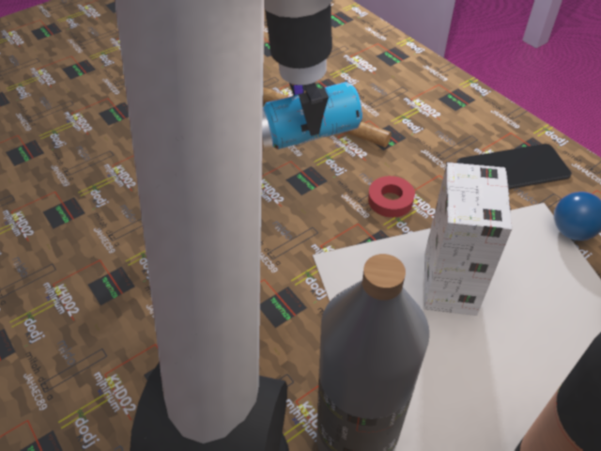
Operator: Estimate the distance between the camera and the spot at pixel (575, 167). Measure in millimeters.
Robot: about 947 millimetres
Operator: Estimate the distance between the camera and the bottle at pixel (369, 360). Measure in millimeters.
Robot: about 459 millimetres
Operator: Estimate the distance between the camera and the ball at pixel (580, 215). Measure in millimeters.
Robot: about 803 millimetres
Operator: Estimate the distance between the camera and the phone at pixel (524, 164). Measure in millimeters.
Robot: about 939 millimetres
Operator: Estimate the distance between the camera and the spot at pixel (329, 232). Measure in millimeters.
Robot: about 863 millimetres
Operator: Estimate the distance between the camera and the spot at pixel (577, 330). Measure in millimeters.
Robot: about 756 millimetres
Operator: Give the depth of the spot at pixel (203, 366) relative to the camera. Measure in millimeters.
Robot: about 441 millimetres
